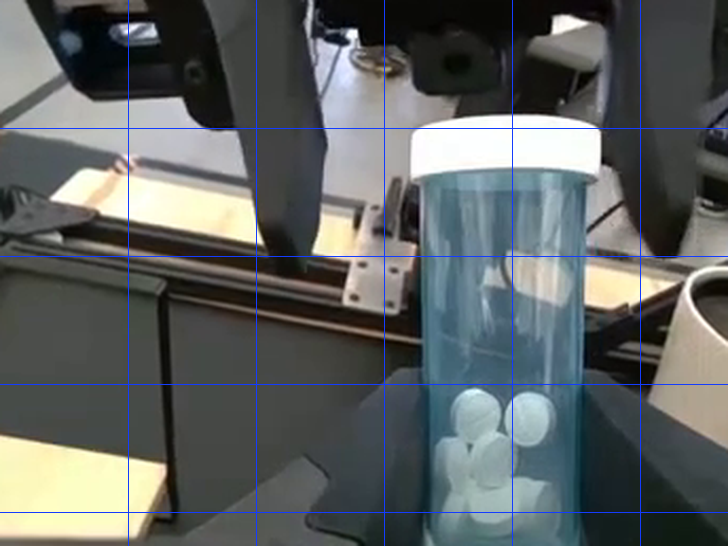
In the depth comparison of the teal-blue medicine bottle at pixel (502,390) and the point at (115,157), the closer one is the teal-blue medicine bottle at pixel (502,390).
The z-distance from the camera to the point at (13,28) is 351.9 cm.
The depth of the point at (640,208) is 10.2 cm.
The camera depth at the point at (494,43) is 16.7 cm.
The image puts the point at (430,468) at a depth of 9.5 cm.
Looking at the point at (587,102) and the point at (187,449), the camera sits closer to the point at (187,449).
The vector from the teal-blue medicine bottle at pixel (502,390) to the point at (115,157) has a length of 272.8 cm.
